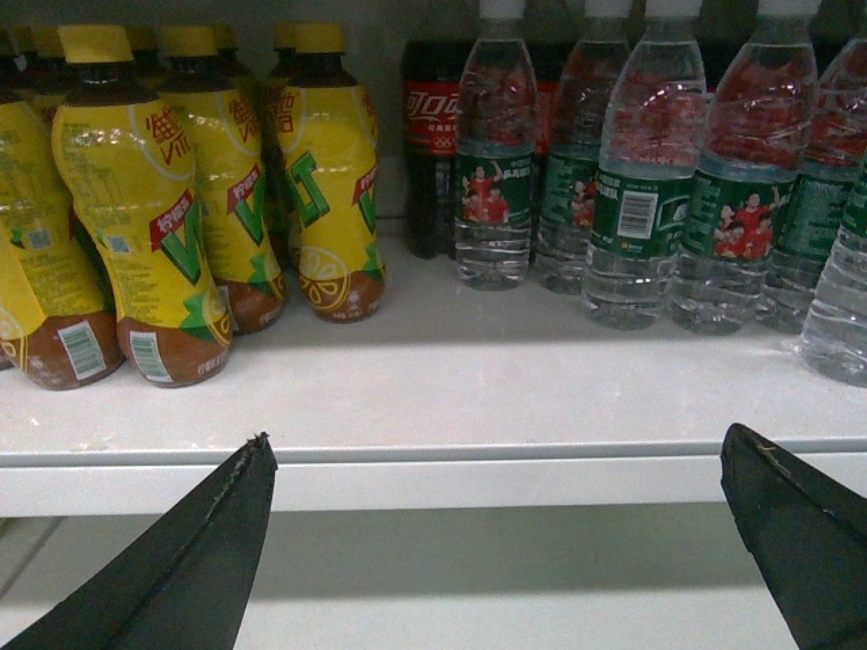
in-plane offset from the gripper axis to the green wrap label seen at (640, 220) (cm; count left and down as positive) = (-12.5, 4.7)
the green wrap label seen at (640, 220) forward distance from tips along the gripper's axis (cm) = 28.4
